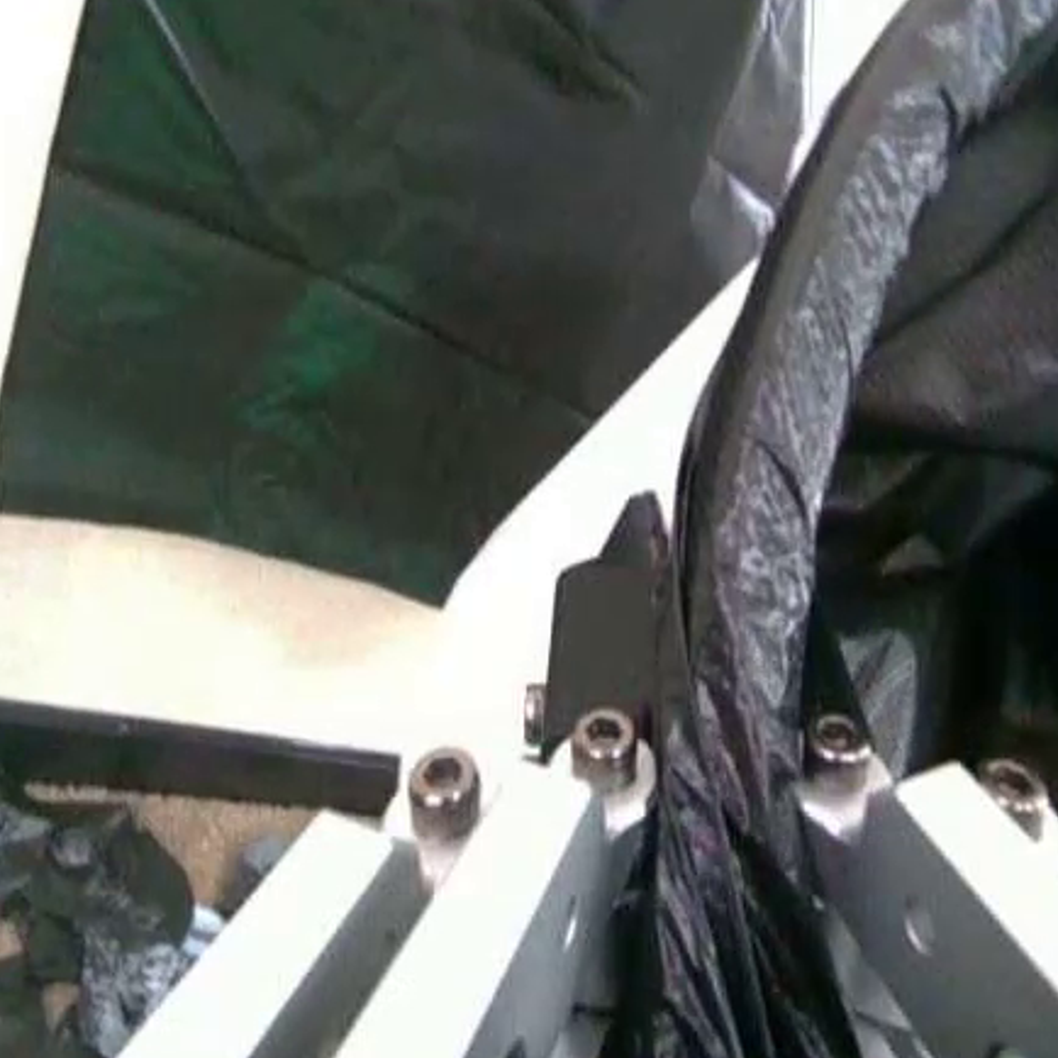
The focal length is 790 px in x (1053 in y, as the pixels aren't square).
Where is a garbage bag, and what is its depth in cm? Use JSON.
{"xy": [383, 213], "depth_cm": 32.8}
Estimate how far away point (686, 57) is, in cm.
33.9
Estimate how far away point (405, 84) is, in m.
0.303
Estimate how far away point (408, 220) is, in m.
0.334
